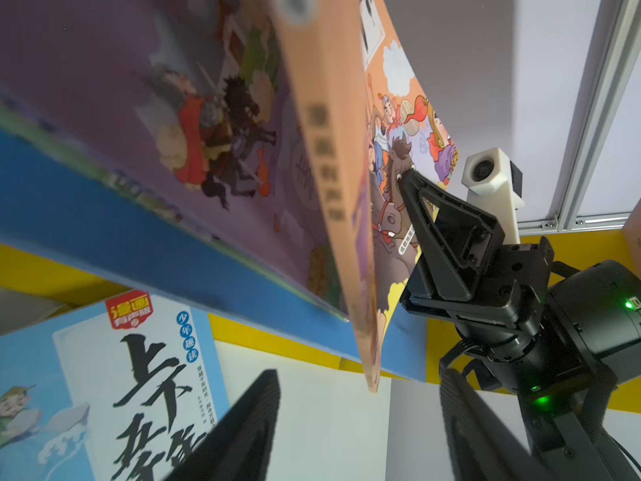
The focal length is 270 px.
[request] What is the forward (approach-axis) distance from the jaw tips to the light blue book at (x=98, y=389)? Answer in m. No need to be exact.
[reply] 0.04
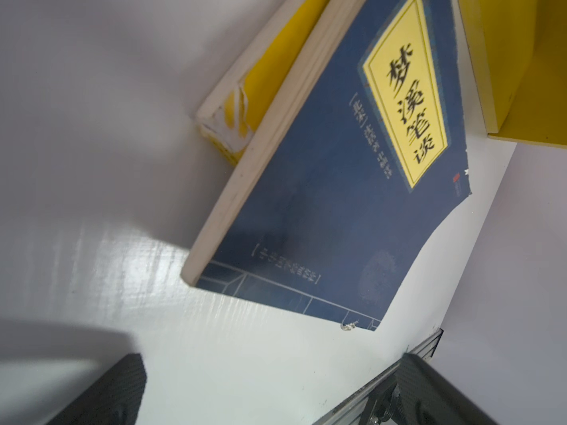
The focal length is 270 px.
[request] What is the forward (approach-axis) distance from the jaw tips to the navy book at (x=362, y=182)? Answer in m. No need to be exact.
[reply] 0.05
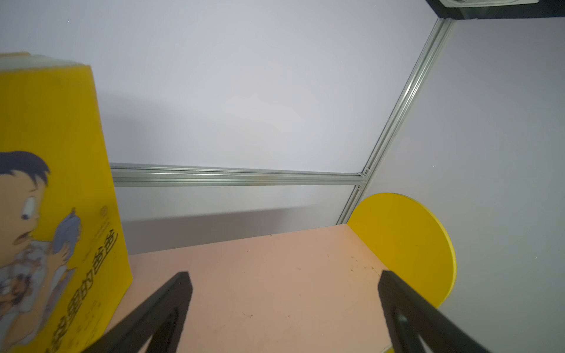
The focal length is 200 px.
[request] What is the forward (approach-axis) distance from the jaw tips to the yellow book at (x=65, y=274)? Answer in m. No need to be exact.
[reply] 0.02
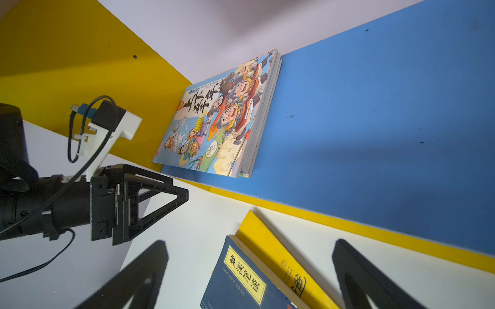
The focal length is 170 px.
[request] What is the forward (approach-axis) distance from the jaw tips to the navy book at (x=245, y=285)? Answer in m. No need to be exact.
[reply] 0.10
